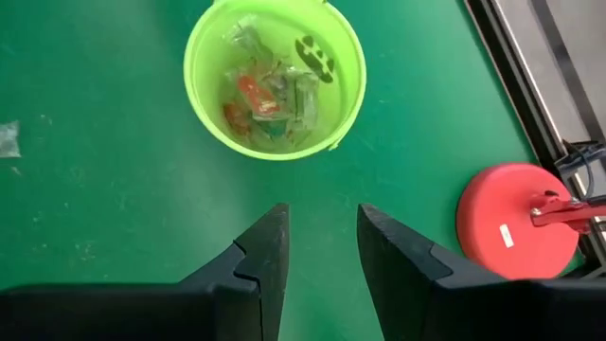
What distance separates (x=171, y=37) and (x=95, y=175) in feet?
0.586

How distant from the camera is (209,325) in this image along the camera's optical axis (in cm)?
3.7

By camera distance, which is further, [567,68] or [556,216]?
[567,68]

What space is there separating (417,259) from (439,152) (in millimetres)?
353

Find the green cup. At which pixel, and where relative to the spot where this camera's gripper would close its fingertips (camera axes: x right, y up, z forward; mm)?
(275, 76), offset (-38, 115, 213)

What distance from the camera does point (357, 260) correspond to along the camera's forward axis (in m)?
0.362

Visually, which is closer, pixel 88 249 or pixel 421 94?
pixel 88 249

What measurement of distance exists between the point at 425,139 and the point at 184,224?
1.000ft

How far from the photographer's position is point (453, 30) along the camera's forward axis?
39.9 centimetres

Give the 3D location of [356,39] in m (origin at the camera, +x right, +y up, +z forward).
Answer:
(0.046, 0.108, 0.257)

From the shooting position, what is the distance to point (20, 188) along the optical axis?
326 millimetres

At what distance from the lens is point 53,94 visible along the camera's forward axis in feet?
1.103

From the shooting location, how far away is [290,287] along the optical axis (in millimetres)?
351

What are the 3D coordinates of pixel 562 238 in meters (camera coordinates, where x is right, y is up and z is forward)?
(0.313, -0.083, 0.364)

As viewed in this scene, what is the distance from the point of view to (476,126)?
0.393 metres

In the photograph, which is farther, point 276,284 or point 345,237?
point 345,237

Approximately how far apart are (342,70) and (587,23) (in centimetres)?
175.0

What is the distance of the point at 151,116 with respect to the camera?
0.347m
